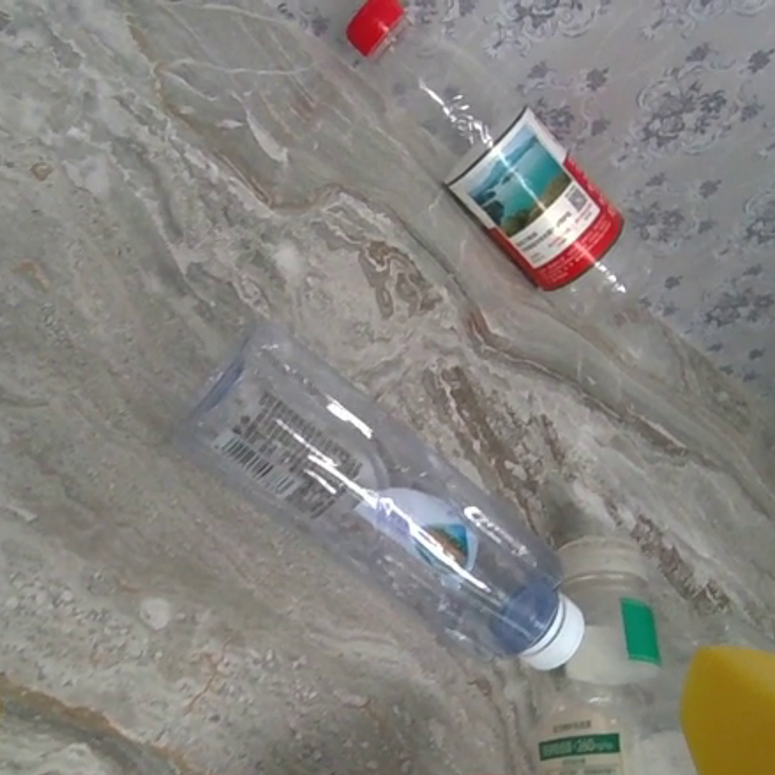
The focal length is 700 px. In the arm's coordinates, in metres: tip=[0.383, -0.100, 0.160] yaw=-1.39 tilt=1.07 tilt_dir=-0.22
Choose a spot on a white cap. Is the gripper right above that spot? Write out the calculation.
White cap: at (562, 636)
Where the gripper would land: (46, 740)
Error right in the image ≈ 0.182 m
Error up in the image ≈ 0.043 m
Image right, in the arm's axes = (cos(yaw), sin(yaw)) = (cos(-1.39), sin(-1.39)) = (0.180, -0.984)
Image up, in the arm's axes = (-sin(yaw), cos(yaw)) = (0.984, 0.180)
Move = error right × image right + error up × image up = 0.182 × (0.180, -0.984) + 0.043 × (0.984, 0.180) = (0.075, -0.171) m
Goal = tip + move = (0.383, -0.100) + (0.075, -0.171) = (0.458, -0.271) m
Length of the move = √(0.075² + (-0.171)²) = 0.187 m
Lined up (within 0.02 m)? 0.187 ≥ 0.02, so no
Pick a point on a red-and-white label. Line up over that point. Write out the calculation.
Red-and-white label: at (526, 193)
Where the gripper would land: (46, 740)
Error right in the image ≈ 0.193 m
Error up in the image ≈ 0.283 m
Image right, in the arm's axes = (cos(yaw), sin(yaw)) = (cos(-1.39), sin(-1.39)) = (0.180, -0.984)
Image up, in the arm's axes = (-sin(yaw), cos(yaw)) = (0.984, 0.180)
Move = error right × image right + error up × image up = 0.193 × (0.180, -0.984) + 0.283 × (0.984, 0.180) = (0.313, -0.139) m
Goal = tip + move = (0.383, -0.100) + (0.313, -0.139) = (0.696, -0.239) m
Length of the move = √(0.313² + (-0.139)²) = 0.342 m
Already lined up (within 0.02 m)? 0.342 ≥ 0.02, so no
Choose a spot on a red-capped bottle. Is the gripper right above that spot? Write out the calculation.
Red-capped bottle: at (504, 166)
Where the gripper would land: (46, 740)
Error right in the image ≈ 0.176 m
Error up in the image ≈ 0.292 m
Image right, in the arm's axes = (cos(yaw), sin(yaw)) = (cos(-1.39), sin(-1.39)) = (0.180, -0.984)
Image up, in the arm's axes = (-sin(yaw), cos(yaw)) = (0.984, 0.180)
Move = error right × image right + error up × image up = 0.176 × (0.180, -0.984) + 0.292 × (0.984, 0.180) = (0.319, -0.121) m
Goal = tip + move = (0.383, -0.100) + (0.319, -0.121) = (0.702, -0.221) m
Length of the move = √(0.319² + (-0.121)²) = 0.341 m
Lined up (within 0.02 m)? 0.341 ≥ 0.02, so no
